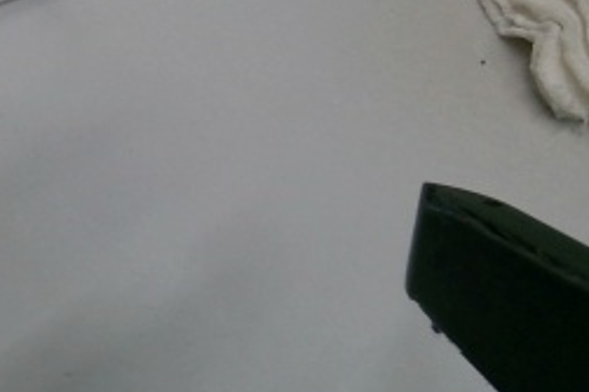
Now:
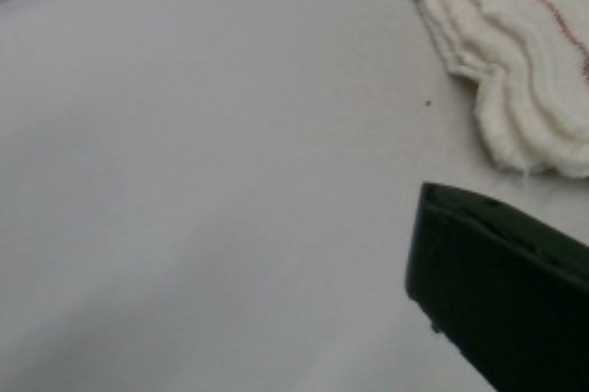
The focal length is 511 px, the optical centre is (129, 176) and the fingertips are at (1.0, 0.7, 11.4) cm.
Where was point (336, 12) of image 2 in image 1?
out of view
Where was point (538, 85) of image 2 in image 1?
out of view
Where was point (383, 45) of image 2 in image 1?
[434, 12]
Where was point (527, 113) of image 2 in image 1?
[584, 64]
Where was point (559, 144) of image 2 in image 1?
out of view
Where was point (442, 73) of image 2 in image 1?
[493, 36]
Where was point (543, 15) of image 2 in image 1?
out of view
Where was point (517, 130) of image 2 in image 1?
[575, 80]
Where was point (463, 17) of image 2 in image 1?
out of view
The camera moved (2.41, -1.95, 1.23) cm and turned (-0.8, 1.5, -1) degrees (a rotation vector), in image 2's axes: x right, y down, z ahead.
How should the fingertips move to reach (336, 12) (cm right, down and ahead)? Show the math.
Match in image 1: out of view, so can't triangulate
Depth by eye ≈ 24.5 cm
Right of the camera = (x - centre x) · depth / focal length = (336 - 129) · 24.5 / 511 = 9.9 cm
Down from the camera = (y - centre y) · depth / focal length = (12 - 176) · 24.5 / 511 = -7.9 cm
Offset = (right, down, depth) - fingertips = (9.9, -7.9, 24.5) - (1.0, 0.7, 11.4) = (8.9, -8.6, 13.1) cm
Would the fingertips close on that exact spot? no
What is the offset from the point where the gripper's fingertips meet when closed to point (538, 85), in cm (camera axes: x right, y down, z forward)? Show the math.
Match in image 1: out of view, so can't triangulate
Depth by eye ≈ 19.5 cm
Right of the camera ≈ 15.8 cm
Down from the camera ≈ -3.5 cm
Offset = (right, down, depth) - fingertips = (15.8, -3.5, 19.5) - (1.0, 0.7, 11.4) = (14.8, -4.2, 8.1) cm
Would the fingertips close on that exact spot? no
